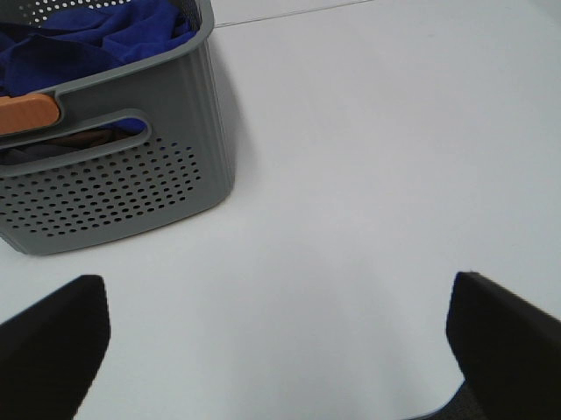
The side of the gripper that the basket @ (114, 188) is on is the left.
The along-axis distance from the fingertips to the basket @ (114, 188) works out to 253 millimetres.
